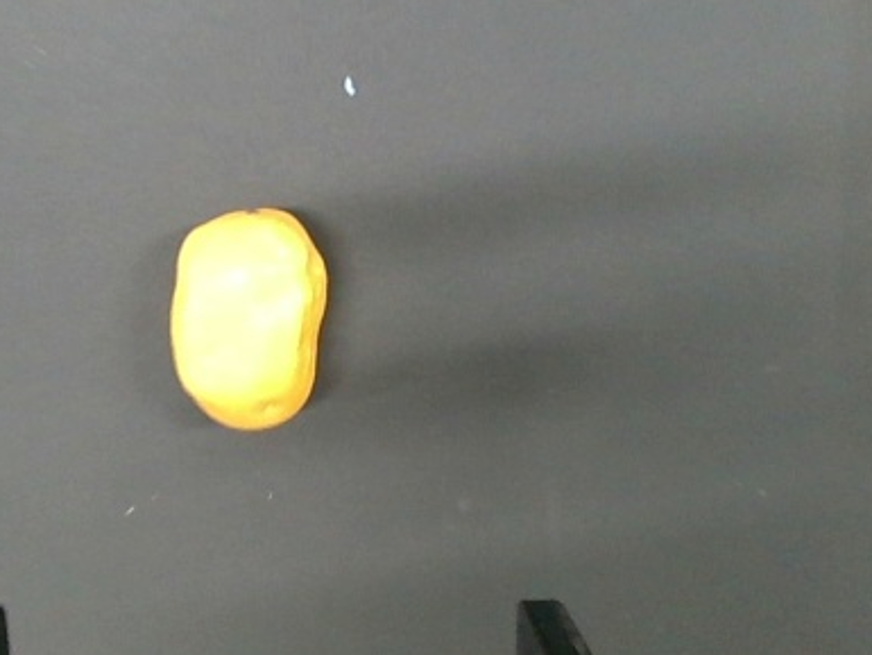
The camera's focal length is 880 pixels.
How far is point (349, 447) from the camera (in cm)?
41.4
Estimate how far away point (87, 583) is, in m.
0.432
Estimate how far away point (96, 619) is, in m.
0.439
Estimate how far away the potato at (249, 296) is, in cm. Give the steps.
True size ~ 8.9 cm
Edges: (249, 211), (249, 429)
Size in the image = 429 - 211 = 218 px
Distance = focal length * true size / size in the image = 880 * 8.9 / 218 = 35.9 cm
